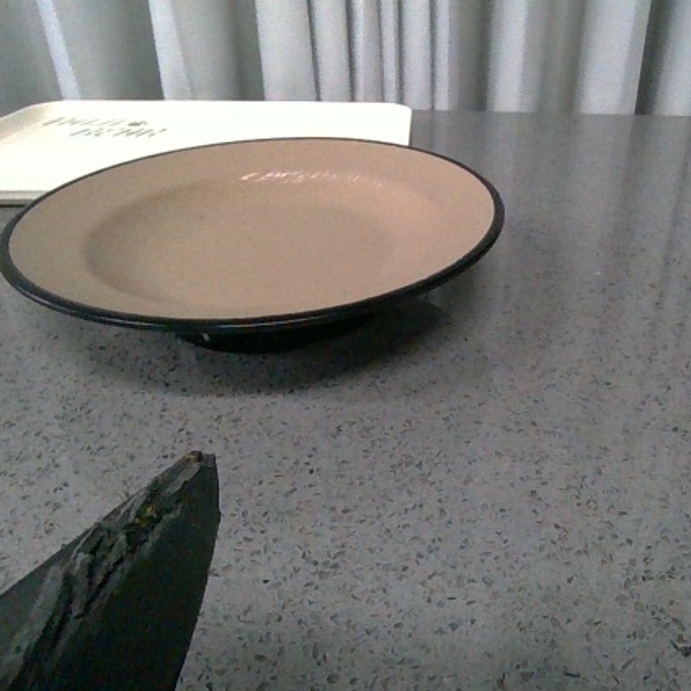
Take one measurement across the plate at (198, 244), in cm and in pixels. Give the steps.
Real size ≈ 21.2 cm
Edge pixels: (6, 278), (498, 196)
Size in the image = √((498 - 6)² + (278 - 196)²) = 499 px
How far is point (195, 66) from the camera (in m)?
0.687
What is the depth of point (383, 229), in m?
0.350
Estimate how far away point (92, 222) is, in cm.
31.7
